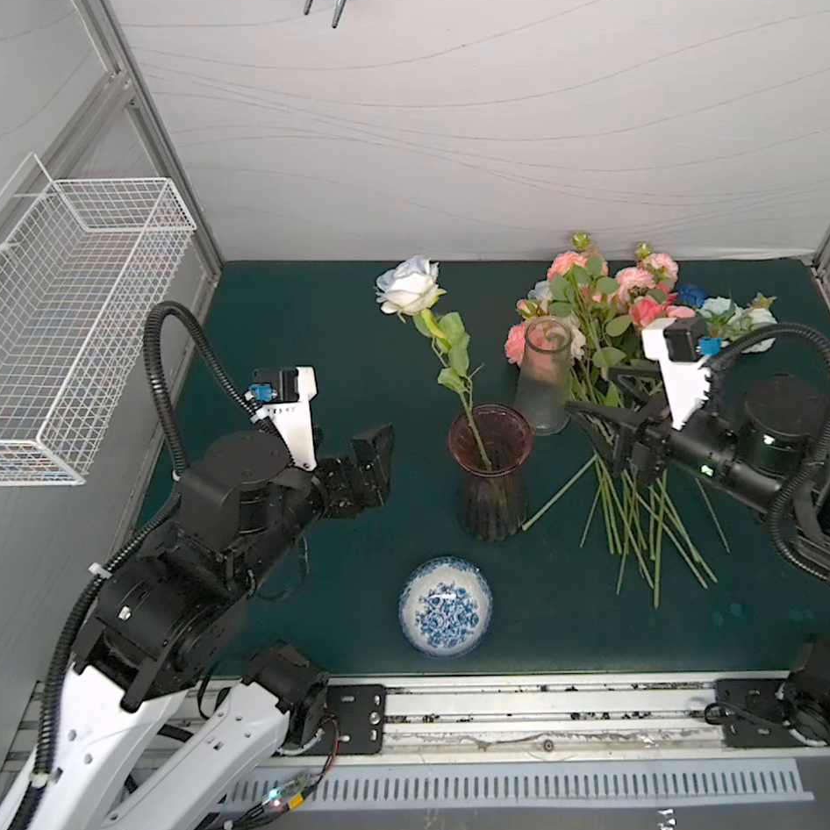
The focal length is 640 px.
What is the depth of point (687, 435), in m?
0.558
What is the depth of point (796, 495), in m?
0.479
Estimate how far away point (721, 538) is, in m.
0.895
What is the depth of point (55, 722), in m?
0.411
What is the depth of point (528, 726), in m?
0.756
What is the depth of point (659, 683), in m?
0.786
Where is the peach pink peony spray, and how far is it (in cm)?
(525, 309), 107.5 cm
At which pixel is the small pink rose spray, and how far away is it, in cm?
(578, 277), 110.8 cm
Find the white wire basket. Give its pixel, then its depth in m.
(15, 379), 0.685 m
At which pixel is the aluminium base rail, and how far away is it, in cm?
(404, 718), 76.4 cm
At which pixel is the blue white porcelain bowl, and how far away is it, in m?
(447, 604), 0.833 m
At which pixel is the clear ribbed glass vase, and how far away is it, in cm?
(543, 389), 97.1 cm
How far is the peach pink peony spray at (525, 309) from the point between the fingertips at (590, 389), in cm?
44.5
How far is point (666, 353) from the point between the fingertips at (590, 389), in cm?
11.5
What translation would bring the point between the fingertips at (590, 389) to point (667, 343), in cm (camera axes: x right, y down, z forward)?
5.1, -4.9, -9.8
